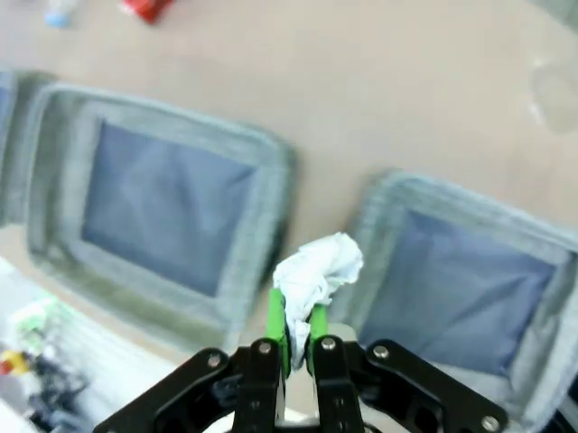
**Question:** I want to know how far the spot at (467,413) is from the white paper ball @ (316,269).
1: 8.1 centimetres 2: 14.8 centimetres
**Answer:** 1

**Question:** Between the spot at (290,364) and the spot at (324,382), which is nearer the lens?
1: the spot at (324,382) 2: the spot at (290,364)
**Answer:** 1

**Question:** Can you estimate how far the spot at (290,364) is from the spot at (456,148)?
1: 28.7 centimetres 2: 49.8 centimetres
**Answer:** 1

**Question:** Tell me the distance from the camera to the spot at (518,342).
1: 48.1 centimetres 2: 31.8 centimetres
**Answer:** 2

**Question:** closest to cam between the spot at (13,287) and the white paper ball @ (316,269)?
1: the white paper ball @ (316,269) 2: the spot at (13,287)
**Answer:** 1

**Question:** How far away does the spot at (467,413) sit from the point where this was shot?
1: 6.8 centimetres 2: 28.3 centimetres 3: 57.5 centimetres 4: 13.9 centimetres
**Answer:** 1

**Question:** hey which is further back, the spot at (456,148) or the spot at (7,247)
1: the spot at (456,148) 2: the spot at (7,247)
**Answer:** 2

